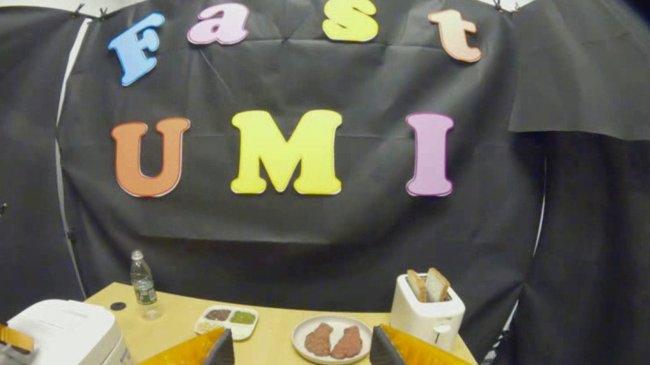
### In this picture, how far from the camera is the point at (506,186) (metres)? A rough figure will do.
0.89

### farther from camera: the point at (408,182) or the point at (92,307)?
point at (408,182)

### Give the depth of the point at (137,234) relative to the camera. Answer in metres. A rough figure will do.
0.84

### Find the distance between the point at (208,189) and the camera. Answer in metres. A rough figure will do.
0.87

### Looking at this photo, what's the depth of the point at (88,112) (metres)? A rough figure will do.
0.77

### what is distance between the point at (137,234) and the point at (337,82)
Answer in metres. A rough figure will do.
0.92

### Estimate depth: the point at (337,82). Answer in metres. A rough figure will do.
0.90

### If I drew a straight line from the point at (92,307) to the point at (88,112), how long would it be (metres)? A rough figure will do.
0.85

